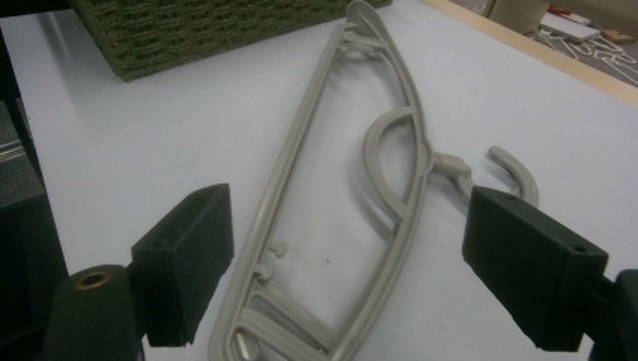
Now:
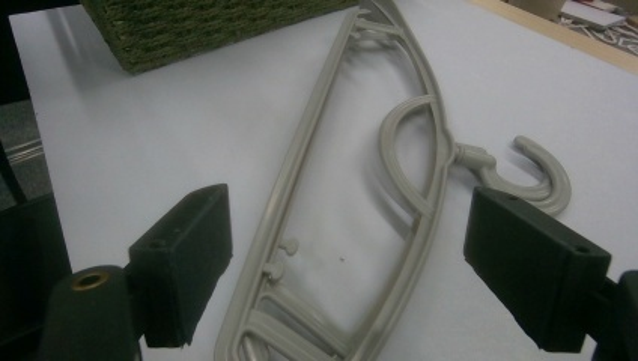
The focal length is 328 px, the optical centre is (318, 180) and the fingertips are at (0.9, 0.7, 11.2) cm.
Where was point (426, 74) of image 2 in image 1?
[409, 86]
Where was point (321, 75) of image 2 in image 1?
[309, 86]
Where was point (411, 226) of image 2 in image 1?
[392, 230]
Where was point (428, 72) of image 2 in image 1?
[410, 85]
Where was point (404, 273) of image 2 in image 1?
[384, 273]
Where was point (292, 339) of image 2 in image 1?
[281, 334]
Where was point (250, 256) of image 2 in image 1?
[242, 257]
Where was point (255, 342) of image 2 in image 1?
[246, 337]
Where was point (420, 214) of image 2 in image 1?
[400, 219]
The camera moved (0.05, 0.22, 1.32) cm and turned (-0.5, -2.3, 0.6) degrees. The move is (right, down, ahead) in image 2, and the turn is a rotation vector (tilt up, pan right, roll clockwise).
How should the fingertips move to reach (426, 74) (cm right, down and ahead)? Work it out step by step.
In image 1: (409, 86)
Lens distortion: small
Without the rotation = (409, 86) rotated by (0.5, 2.3, -0.6) degrees = (423, 81)
Parallax in y = 81 - 74 = 7 px, too small to triangulate
Estimated depth ~ 28.2 cm
Right of the camera = (x - centre x) * depth / focal length = (426 - 318) * 28.2 / 328 = 9.3 cm
Down from the camera = (y - centre y) * depth / focal length = (74 - 180) * 28.2 / 328 = -9.1 cm
Offset = (right, down, depth) - fingertips = (9.3, -9.1, 28.2) - (0.9, 0.7, 11.2) = (8.4, -9.8, 17.0) cm
Between the fingers? no
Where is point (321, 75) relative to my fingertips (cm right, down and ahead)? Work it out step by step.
In image 1: (309, 86)
Lens distortion: small
Without the rotation = (309, 86) rotated by (0.5, 2.3, -0.6) degrees = (321, 83)
Parallax in y = 83 - 75 = 8 px, too small to triangulate
Estimated depth ~ 28.9 cm
Right of the camera = (x - centre x) * depth / focal length = (321 - 318) * 28.9 / 328 = 0.3 cm
Down from the camera = (y - centre y) * depth / focal length = (75 - 180) * 28.9 / 328 = -9.3 cm
Offset = (right, down, depth) - fingertips = (0.3, -9.3, 28.9) - (0.9, 0.7, 11.2) = (-0.6, -10.0, 17.7) cm
Between the fingers? no
